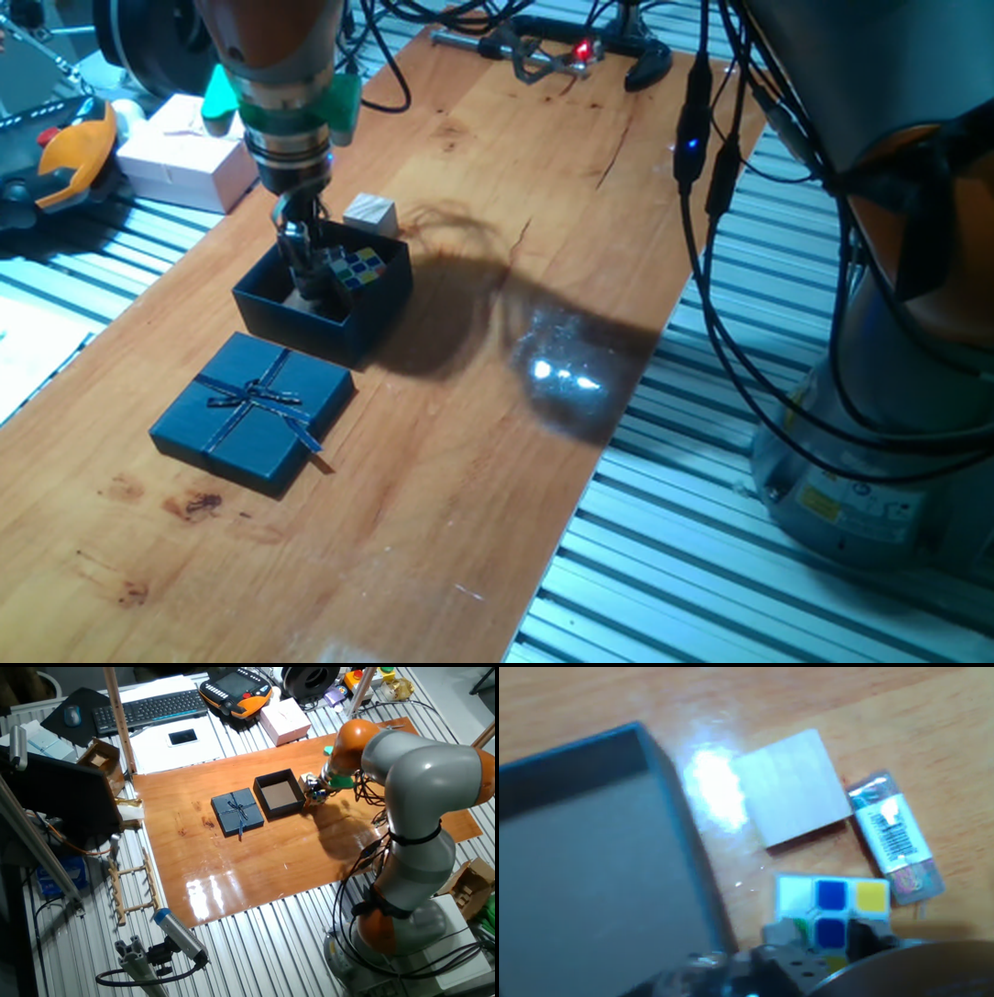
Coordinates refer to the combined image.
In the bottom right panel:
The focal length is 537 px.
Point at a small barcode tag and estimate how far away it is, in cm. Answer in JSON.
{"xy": [894, 853], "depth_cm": 34.2}
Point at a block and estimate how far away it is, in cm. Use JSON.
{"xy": [793, 790], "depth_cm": 34.5}
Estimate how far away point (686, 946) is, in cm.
38.3
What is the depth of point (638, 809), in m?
0.393
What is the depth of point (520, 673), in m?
0.404
